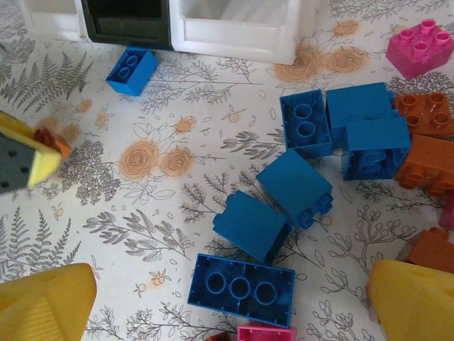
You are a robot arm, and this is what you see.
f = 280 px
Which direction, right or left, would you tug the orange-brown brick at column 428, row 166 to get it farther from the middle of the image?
Right.
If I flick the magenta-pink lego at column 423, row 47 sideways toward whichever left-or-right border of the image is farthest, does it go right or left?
Left.
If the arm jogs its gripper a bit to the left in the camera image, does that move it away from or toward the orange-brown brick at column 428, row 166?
Away from.
